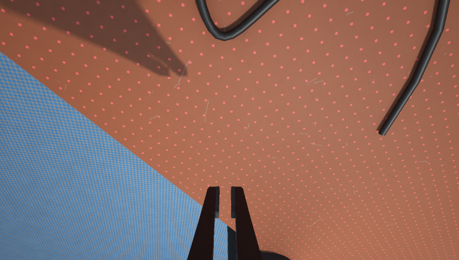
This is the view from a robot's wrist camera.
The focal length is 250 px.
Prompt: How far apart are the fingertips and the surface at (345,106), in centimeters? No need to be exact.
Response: I estimate 11 cm.

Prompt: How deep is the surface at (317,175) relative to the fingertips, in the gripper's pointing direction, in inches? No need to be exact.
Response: Something like 3 in.

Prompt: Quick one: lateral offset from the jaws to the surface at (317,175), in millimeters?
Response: Best guess: 84 mm right.

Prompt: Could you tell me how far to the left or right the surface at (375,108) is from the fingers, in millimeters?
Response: Best guess: 111 mm right.

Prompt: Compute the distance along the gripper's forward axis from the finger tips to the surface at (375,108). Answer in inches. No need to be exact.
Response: 3 in in the pointing direction.

